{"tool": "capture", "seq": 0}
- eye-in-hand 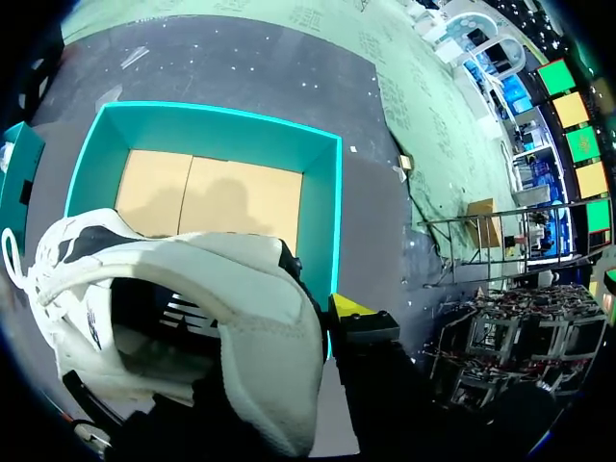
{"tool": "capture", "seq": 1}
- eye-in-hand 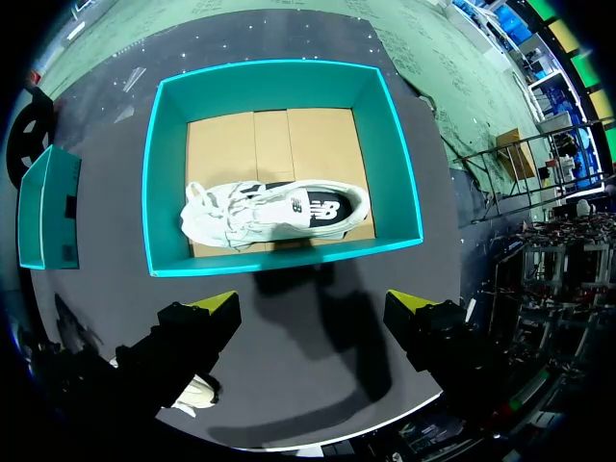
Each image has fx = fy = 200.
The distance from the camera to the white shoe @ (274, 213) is 26cm.
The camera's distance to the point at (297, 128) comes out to 37cm.
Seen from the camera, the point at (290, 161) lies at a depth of 37cm.
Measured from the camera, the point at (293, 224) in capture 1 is 26cm away.
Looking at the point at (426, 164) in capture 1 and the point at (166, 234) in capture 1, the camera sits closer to the point at (166, 234) in capture 1.
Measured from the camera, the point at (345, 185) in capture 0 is 43cm away.
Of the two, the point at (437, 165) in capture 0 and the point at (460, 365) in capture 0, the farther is the point at (437, 165) in capture 0.
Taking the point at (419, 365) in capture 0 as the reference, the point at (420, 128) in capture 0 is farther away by 42cm.
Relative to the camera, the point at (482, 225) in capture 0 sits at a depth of 175cm.
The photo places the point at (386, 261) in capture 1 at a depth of 40cm.
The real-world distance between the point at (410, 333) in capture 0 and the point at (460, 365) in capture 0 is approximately 62cm.
